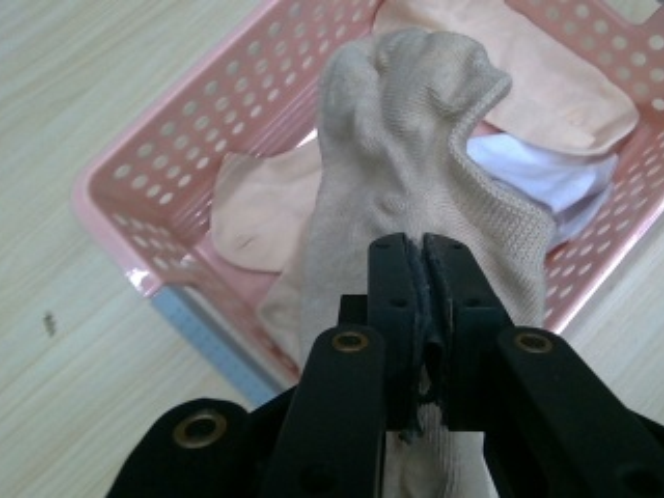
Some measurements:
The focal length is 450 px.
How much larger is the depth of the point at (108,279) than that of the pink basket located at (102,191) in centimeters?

7 cm.

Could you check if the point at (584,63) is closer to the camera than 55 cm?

Yes.

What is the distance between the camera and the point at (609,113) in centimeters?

28 cm.

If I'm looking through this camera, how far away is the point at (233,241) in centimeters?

29 cm.

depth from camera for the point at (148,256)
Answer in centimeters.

22 cm.

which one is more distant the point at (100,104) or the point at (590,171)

The point at (100,104).

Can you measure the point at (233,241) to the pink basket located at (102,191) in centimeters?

8 cm.

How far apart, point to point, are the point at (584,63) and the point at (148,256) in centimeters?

29 cm.

